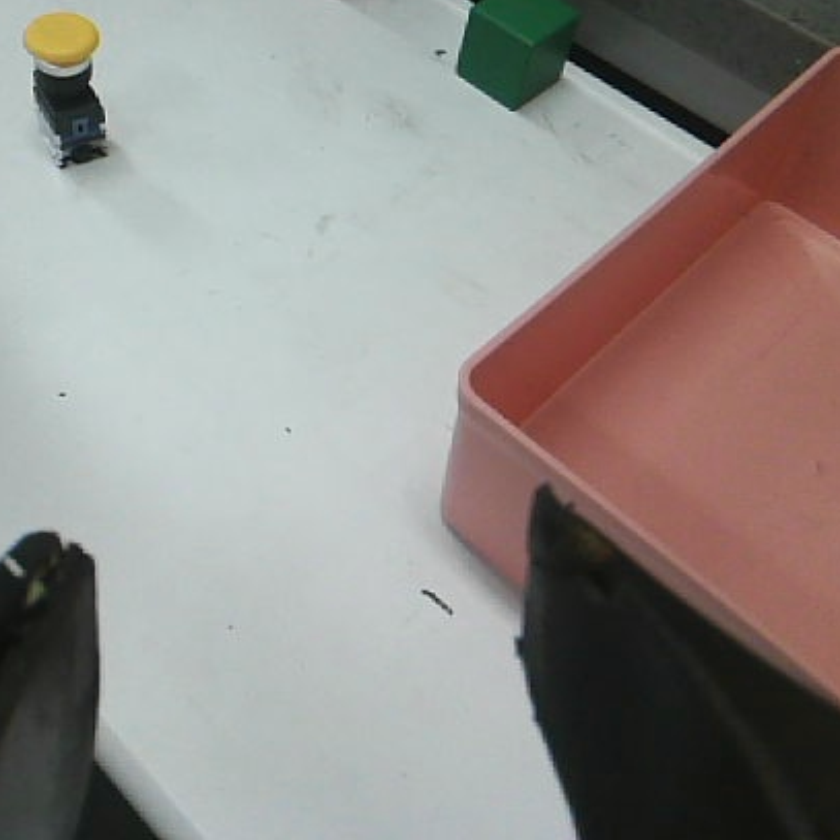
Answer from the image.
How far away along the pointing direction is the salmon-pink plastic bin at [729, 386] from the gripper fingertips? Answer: The salmon-pink plastic bin at [729, 386] is 14.3 inches ahead.
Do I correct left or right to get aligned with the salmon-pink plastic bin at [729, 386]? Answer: Pretty sure it's right.
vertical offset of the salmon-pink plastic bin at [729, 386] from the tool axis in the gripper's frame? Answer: The gripper's vertical error to the salmon-pink plastic bin at [729, 386], expressed in its own frame, is 5.3 inches down.
